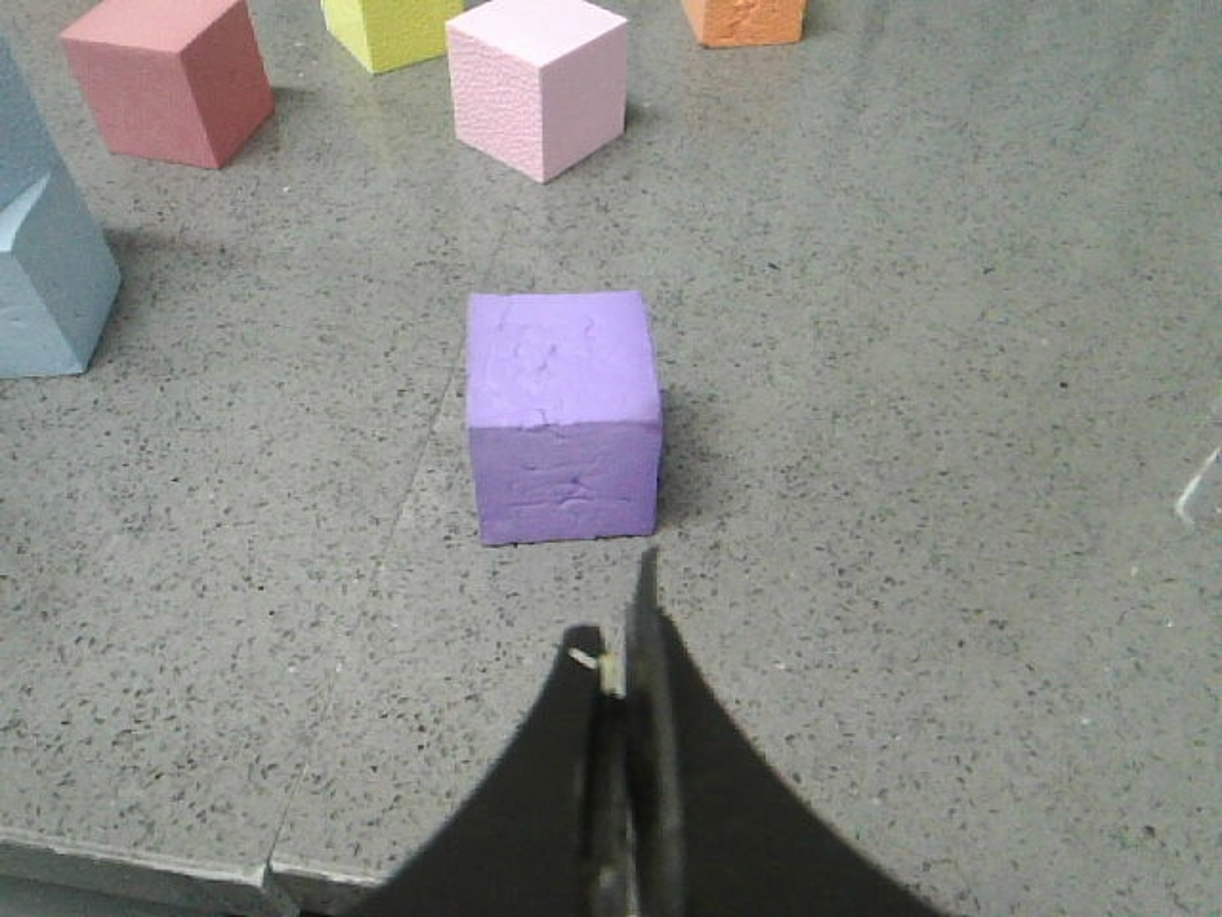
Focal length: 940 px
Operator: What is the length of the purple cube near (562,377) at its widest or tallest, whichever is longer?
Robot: 8.0 cm
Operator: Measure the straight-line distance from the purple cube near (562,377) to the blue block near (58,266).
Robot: 20.7 cm
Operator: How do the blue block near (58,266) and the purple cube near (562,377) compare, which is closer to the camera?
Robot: the purple cube
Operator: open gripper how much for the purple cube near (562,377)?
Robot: 5.7 cm
